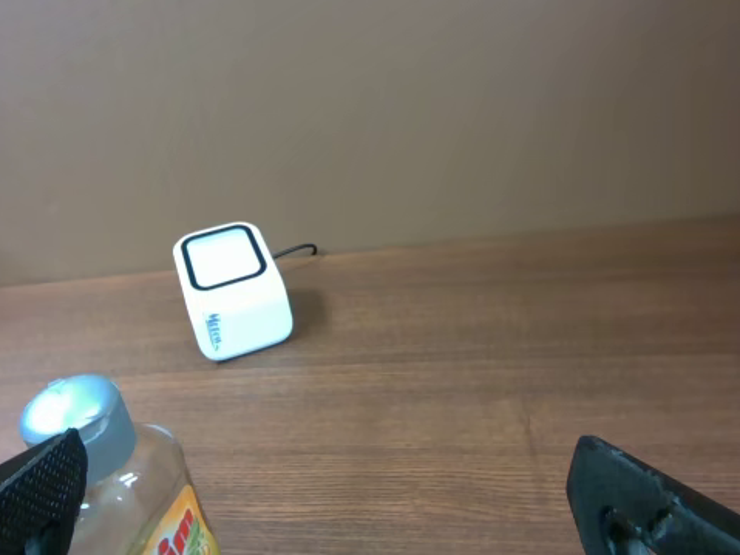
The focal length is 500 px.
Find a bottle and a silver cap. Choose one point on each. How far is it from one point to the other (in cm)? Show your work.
Bottle: pixel (141, 517), depth ≈ 16.9 cm
Silver cap: pixel (79, 402), depth ≈ 16.0 cm
Difference across the image ≈ 4.4 cm
Depth difference = 16.9 - 16.0 = 0.9 cm
Distance = sqrt(difference across the image^2 + depth difference^2) = sqrt(4.4^2 + 0.9^2) = 4.5 cm
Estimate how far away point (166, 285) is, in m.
0.630
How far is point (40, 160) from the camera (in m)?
0.621
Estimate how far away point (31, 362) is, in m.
0.513
